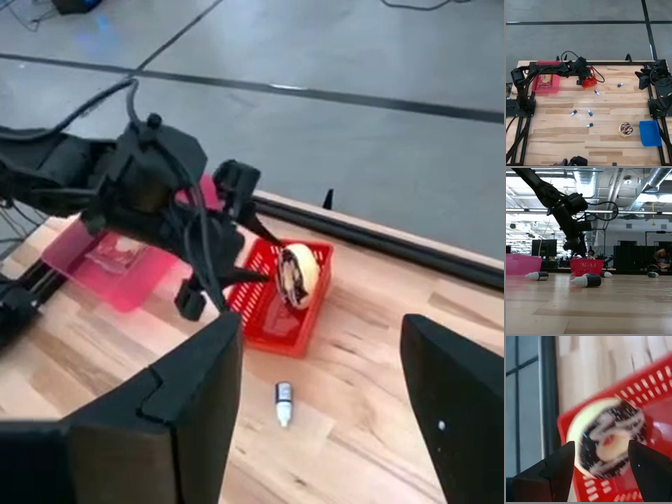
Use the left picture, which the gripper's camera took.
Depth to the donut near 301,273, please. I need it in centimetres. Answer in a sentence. That's 55.5 cm.
